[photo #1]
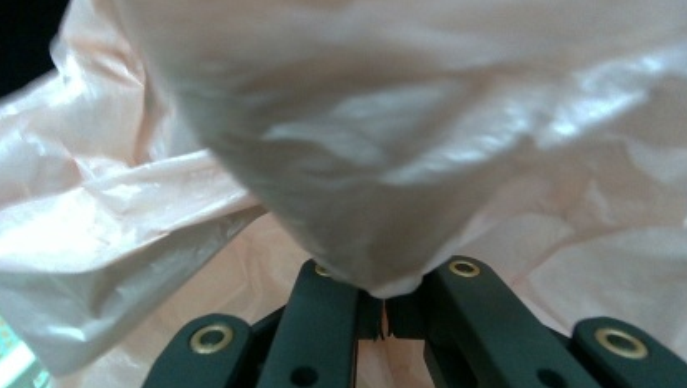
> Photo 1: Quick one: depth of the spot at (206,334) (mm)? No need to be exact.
roughly 59 millimetres
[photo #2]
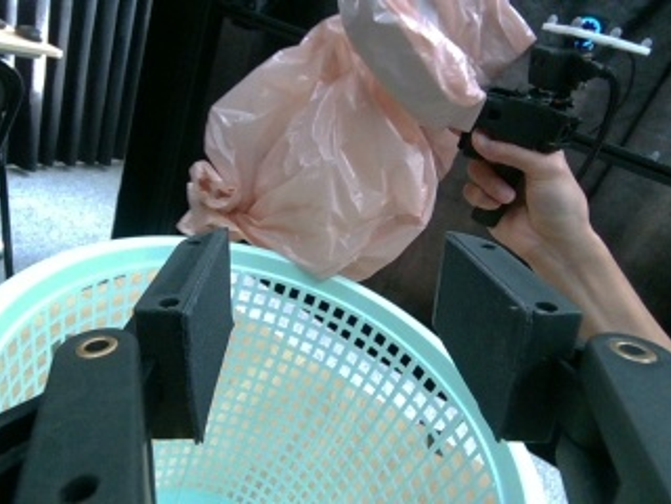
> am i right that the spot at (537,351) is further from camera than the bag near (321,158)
no
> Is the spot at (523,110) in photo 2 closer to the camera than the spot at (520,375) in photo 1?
no
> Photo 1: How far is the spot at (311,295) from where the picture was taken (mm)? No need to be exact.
roughly 67 millimetres
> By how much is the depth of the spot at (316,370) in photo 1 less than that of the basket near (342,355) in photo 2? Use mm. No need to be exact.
269 millimetres
